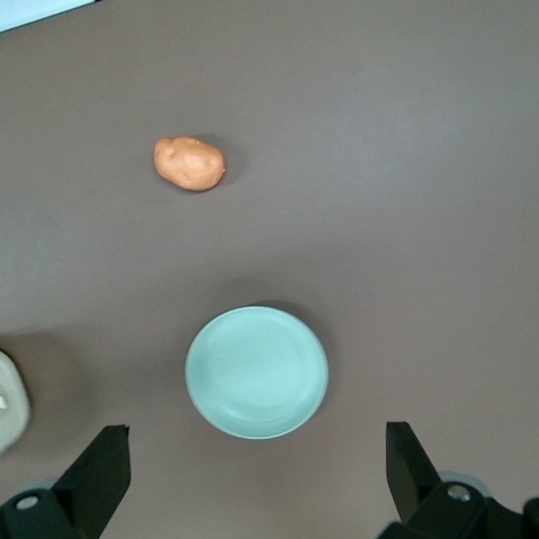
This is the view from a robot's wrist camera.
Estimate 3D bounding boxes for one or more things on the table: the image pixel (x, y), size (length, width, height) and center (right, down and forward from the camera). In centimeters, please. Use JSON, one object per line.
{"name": "turquoise plate", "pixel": [254, 371], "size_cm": [19.8, 19.5, 2.1], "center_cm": [-1.8, 15.0, 63.5]}

